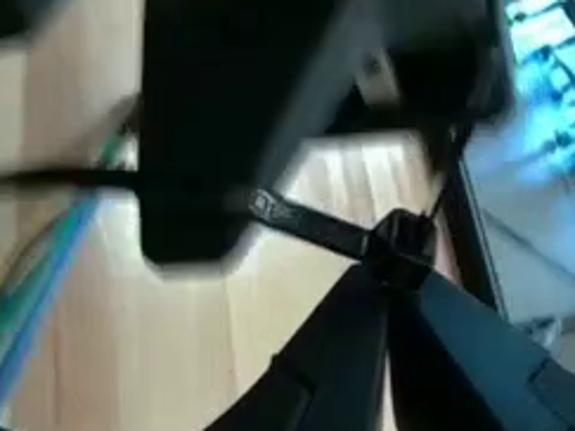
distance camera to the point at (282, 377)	7.1 cm
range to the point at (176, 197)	8.9 cm
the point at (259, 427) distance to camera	6.3 cm
